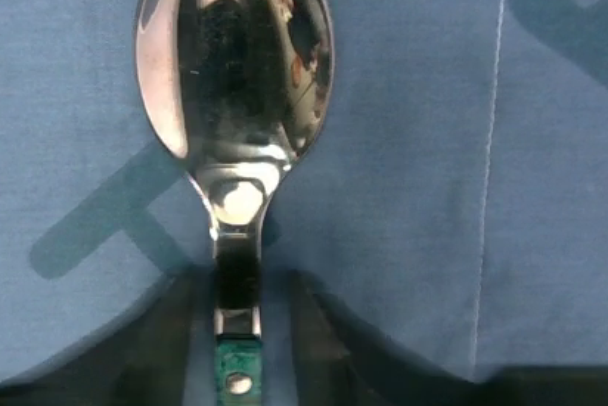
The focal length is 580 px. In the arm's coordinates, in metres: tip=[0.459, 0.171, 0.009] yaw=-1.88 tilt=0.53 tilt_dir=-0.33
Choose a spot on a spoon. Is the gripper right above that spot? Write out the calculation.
Spoon: pixel (232, 15)
Spot straight below the gripper: (238, 278)
Error right in the image ≈ -0.001 m
Error up in the image ≈ 0.065 m
Image right, in the arm's axes = (cos(yaw), sin(yaw)) = (cos(-1.88), sin(-1.88)) = (-0.304, -0.953)
Image up, in the arm's axes = (-sin(yaw), cos(yaw)) = (0.953, -0.304)
Move = error right · image right + error up · image up = -0.001 · (-0.304, -0.953) + 0.065 · (0.953, -0.304) = (0.062, -0.019) m
New position = tip + move = (0.459, 0.171) + (0.062, -0.019) = (0.521, 0.152) m
Distance to move = √(0.062² + (-0.019)²) = 0.065 m
Lined up (within 0.02 m)? 0.065 ≥ 0.02, so no
